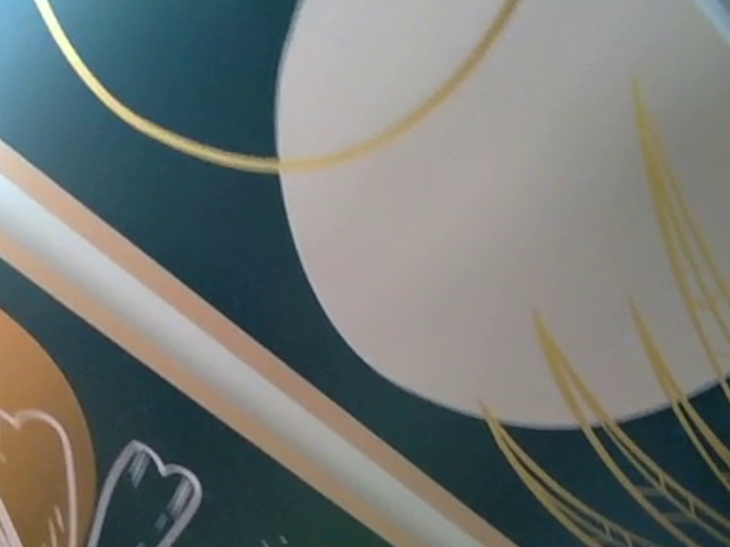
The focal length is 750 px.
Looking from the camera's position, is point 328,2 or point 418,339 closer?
point 328,2

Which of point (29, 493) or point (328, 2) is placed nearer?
point (328, 2)

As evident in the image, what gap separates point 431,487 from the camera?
36.0 centimetres

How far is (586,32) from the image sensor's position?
0.281 metres

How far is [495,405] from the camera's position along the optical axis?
1.125 ft

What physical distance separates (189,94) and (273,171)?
0.043m

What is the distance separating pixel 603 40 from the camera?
0.282 m

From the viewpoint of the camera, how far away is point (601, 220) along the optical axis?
1.019 ft

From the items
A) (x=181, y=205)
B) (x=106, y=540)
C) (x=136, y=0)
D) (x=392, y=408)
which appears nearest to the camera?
(x=136, y=0)

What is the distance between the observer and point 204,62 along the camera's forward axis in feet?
0.901

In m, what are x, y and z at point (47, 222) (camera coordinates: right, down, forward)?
(-0.129, -0.021, 0.294)

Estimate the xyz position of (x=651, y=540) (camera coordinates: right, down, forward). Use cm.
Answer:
(14.5, 13.6, 38.1)

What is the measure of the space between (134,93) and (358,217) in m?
0.098

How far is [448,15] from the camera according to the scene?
10.82 inches

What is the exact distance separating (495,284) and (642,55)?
0.333 feet

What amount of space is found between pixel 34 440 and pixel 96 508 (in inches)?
1.89

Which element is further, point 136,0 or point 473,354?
point 473,354

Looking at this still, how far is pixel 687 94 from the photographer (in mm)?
293

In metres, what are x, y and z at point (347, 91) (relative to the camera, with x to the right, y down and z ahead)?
(-0.007, -0.068, 0.283)

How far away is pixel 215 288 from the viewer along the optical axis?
31.0 cm

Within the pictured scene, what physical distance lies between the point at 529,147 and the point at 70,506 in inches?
10.71

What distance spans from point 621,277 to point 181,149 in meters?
0.188

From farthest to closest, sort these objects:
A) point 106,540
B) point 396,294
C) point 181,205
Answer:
point 106,540 → point 396,294 → point 181,205
